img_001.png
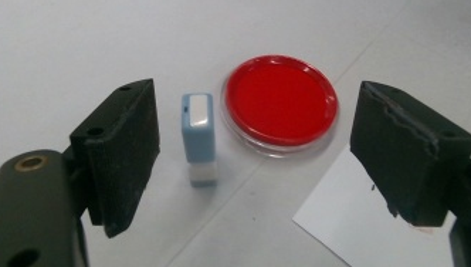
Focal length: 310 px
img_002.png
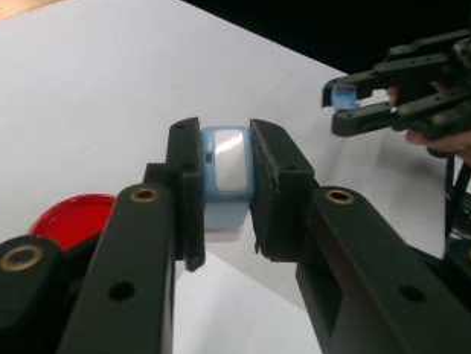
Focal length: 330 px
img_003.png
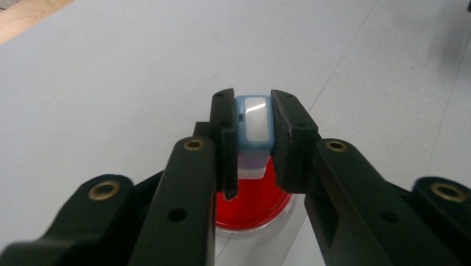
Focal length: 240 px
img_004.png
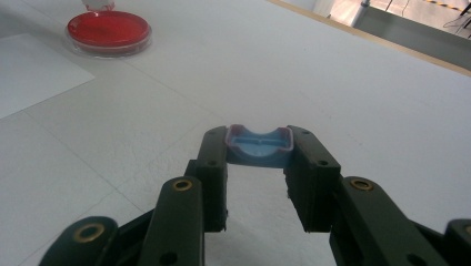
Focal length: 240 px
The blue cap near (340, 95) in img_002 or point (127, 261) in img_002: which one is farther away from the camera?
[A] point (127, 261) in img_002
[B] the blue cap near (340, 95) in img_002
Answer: B
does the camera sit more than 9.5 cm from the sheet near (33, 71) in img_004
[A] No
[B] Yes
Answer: B
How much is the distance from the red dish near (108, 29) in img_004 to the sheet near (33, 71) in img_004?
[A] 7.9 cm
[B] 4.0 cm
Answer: A
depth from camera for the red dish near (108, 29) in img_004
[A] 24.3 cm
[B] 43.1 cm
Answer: A
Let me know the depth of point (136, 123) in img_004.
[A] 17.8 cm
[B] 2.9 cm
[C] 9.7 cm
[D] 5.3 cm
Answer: A
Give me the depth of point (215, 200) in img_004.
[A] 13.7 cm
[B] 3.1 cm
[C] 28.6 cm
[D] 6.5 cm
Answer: D
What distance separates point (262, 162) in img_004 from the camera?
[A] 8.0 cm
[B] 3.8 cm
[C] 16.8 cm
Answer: A
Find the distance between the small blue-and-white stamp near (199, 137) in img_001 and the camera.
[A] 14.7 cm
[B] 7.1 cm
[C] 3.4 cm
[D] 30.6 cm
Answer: A
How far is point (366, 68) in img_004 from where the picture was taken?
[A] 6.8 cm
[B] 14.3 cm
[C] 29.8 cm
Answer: C
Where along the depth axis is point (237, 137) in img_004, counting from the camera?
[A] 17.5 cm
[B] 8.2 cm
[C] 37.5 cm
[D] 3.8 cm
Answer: B
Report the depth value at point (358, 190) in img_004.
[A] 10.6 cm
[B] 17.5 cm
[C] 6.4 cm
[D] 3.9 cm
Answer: C
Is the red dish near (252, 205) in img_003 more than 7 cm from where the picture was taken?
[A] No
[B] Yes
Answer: B
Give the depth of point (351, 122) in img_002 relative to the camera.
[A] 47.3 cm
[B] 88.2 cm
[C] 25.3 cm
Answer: C
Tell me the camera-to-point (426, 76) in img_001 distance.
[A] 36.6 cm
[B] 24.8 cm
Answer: B
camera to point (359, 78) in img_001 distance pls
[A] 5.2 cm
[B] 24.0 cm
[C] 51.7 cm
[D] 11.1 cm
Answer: B
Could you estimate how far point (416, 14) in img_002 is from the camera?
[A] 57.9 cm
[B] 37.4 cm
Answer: A
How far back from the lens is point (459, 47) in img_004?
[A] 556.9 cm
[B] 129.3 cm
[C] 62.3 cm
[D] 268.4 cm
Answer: B
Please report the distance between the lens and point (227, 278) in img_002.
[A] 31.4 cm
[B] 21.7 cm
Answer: B
